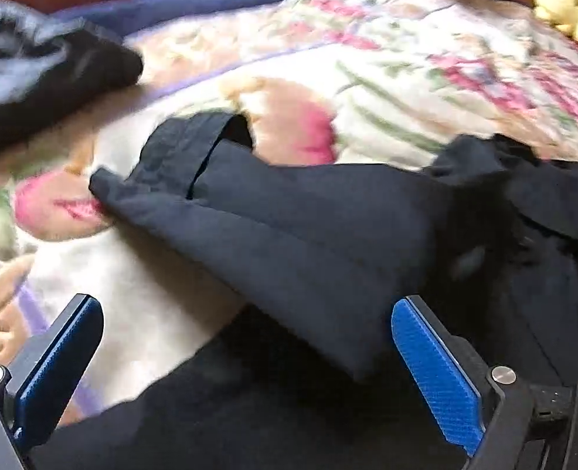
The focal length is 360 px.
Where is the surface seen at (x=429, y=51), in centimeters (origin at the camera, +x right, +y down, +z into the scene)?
(22.3, -27.0, 47.5)

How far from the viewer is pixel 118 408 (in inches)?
5.77

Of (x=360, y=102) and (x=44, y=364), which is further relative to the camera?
(x=360, y=102)

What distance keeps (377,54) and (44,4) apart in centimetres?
97.1

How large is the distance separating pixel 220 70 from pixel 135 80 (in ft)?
0.295

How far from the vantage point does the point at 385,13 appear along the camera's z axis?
0.572 meters

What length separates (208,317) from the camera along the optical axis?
0.608ft

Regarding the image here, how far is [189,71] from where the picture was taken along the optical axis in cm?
33.8

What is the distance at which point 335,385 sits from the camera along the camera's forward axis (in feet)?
0.567

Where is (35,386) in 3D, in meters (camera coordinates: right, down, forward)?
(-0.052, 0.034, 0.059)

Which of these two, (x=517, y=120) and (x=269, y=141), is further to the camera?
(x=517, y=120)

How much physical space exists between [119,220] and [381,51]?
0.404m

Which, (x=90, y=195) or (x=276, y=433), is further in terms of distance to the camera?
(x=90, y=195)

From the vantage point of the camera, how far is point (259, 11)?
48.6cm

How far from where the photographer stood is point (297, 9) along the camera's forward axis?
0.518 metres

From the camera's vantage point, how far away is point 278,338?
0.184m

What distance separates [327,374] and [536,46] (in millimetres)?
1012
